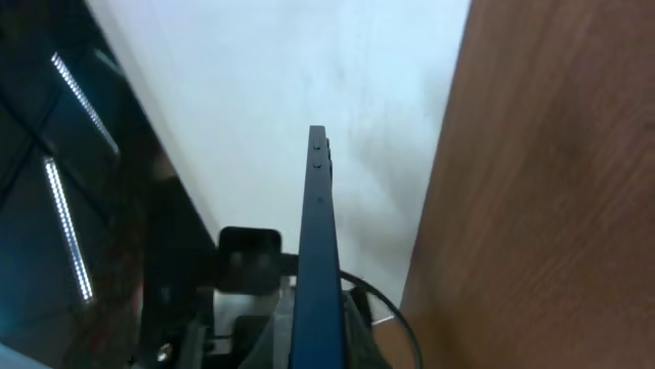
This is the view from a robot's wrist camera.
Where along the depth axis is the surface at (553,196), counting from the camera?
Around 34.1 centimeters.
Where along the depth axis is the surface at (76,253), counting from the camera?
Around 188.1 centimeters.
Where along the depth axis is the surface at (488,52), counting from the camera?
Around 38.1 centimeters.
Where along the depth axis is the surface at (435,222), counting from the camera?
Around 62.0 centimeters.
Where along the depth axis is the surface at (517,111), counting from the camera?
Around 36.1 centimeters.
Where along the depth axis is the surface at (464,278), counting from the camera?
Around 56.8 centimeters.
